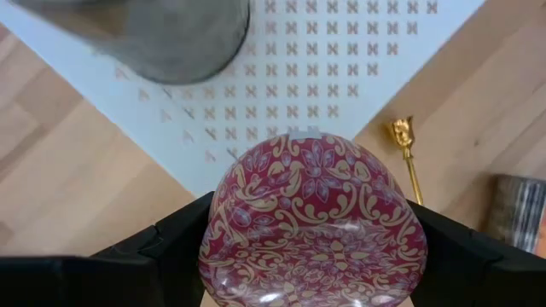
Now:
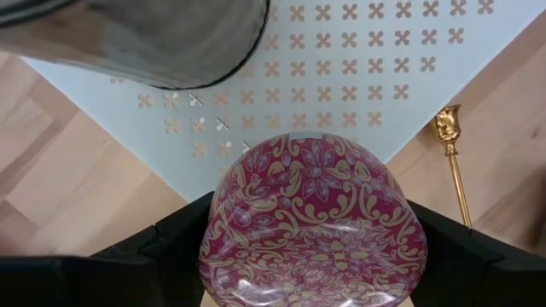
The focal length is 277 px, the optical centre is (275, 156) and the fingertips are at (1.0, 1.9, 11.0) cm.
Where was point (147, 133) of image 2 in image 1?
[144, 121]
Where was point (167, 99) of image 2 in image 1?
[163, 93]
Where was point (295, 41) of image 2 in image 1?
[269, 48]
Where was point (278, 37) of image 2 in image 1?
[256, 45]
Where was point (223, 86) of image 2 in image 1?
[210, 83]
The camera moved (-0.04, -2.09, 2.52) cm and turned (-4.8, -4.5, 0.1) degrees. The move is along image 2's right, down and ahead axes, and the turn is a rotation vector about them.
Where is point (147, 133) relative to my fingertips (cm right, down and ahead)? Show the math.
Same point in image 1: (144, 121)
Lens distortion: small
With the camera's turn undone = (144, 121) rotated by (4.8, 4.5, -0.1) degrees = (168, 99)
Disparity in y = 99 - 133 = -34 px
Pixels from centre = 99 - 156 = -57 px
Depth = (focal length · move down - pixels from centre · move ahead) / disparity = (277 · (-2.09) - (-57) · 2.52) / (-34) = (-578.93 - (-143.64)) / (-34) = -435.29 / (-34) = 12.8 cm
Right of the camera = (x - centre x) · depth / focal length = (147 - 275) · 12.8 / 277 = -5.9 cm
Down from the camera = (y - centre y) · depth / focal length = (133 - 156) · 12.8 / 277 = -1.1 cm
From the fingertips = (right, down, depth) - fingertips = (-5.9, -1.1, 12.8) - (1.0, 1.9, 11.0) = (-6.9, -3.0, 1.8) cm
If I closed now, would that point be between the fingertips? no
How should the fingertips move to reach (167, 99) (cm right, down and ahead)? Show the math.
Same point in image 1: (163, 93)
Lens distortion: small
With the camera's turn undone = (163, 93) rotated by (4.8, 4.5, -0.1) degrees = (185, 70)
Disparity in y = 70 - 99 = -29 px
Pixels from centre = 70 - 156 = -86 px
Depth = (focal length · move down - pixels from centre · move ahead) / disparity = (277 · (-2.09) - (-86) · 2.52) / (-29) = (-578.93 - (-216.72)) / (-29) = -362.21 / (-29) = 12.5 cm
Right of the camera = (x - centre x) · depth / focal length = (167 - 275) · 12.5 / 277 = -4.9 cm
Down from the camera = (y - centre y) · depth / focal length = (99 - 156) · 12.5 / 277 = -2.6 cm
From the fingertips = (right, down, depth) - fingertips = (-4.9, -2.6, 12.5) - (1.0, 1.9, 11.0) = (-5.9, -4.5, 1.5) cm
If I closed now, would that point be between the fingertips? no
